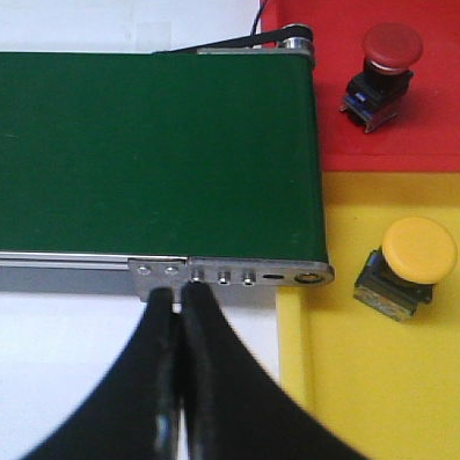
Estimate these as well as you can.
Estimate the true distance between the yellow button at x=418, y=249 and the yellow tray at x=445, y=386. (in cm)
Roughly 9.8 centimeters in a straight line.
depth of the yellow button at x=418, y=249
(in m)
0.302 meters.
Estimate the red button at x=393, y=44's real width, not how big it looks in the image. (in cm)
That'd be about 3.6 centimeters.
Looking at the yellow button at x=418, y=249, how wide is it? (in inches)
Maybe 1.4 inches.
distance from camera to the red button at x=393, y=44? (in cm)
Looks like 37.2 centimeters.
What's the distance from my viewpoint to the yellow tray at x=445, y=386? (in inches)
I'd say 13.3 inches.
